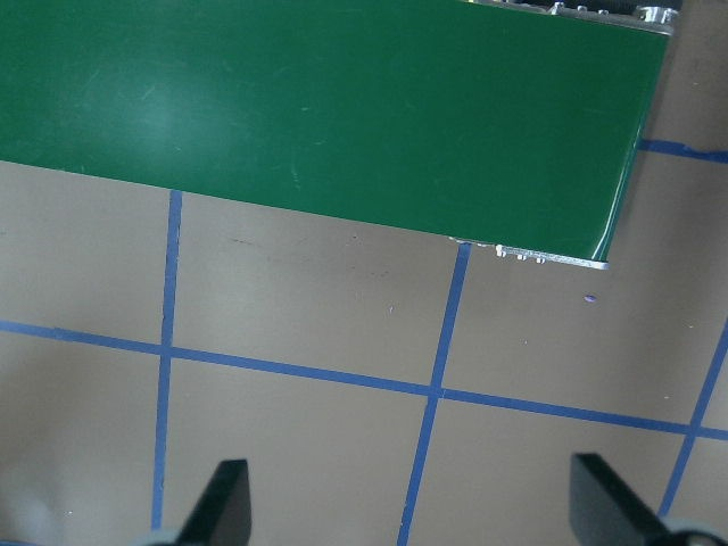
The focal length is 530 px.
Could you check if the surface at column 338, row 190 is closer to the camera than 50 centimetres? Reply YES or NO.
YES

